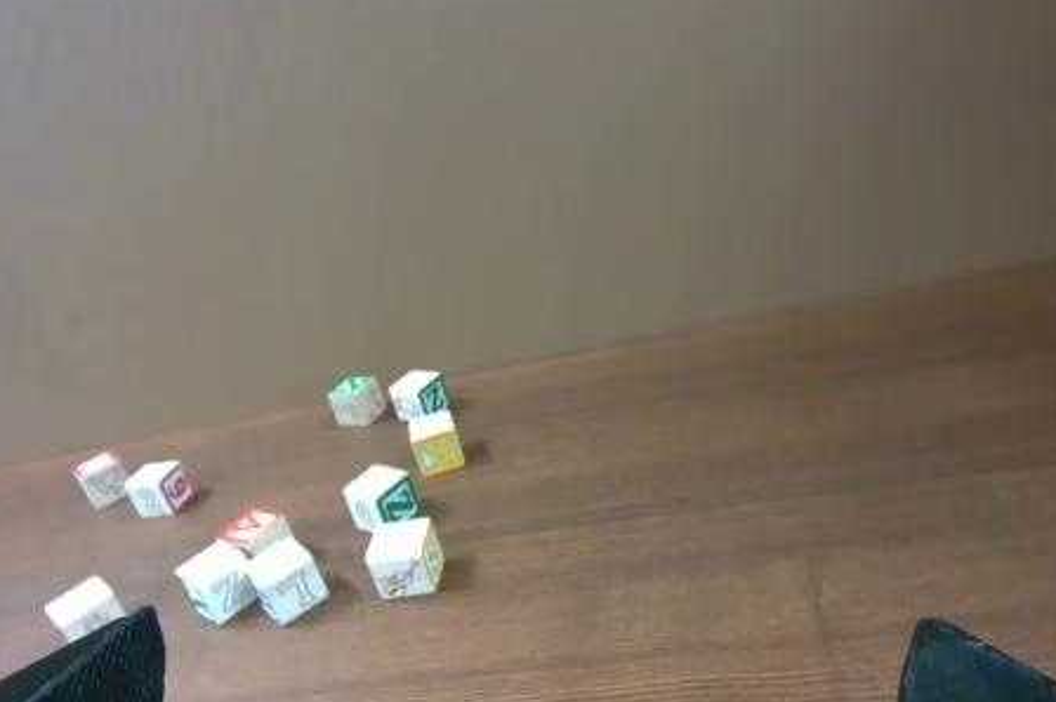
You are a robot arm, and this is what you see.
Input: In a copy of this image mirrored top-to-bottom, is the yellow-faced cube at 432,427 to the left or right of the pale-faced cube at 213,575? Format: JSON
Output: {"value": "right"}
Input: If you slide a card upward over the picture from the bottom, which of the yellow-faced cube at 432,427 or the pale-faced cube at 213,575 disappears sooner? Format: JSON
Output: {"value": "the pale-faced cube"}
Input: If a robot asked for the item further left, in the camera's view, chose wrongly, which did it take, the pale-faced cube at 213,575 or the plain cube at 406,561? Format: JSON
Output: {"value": "the plain cube"}
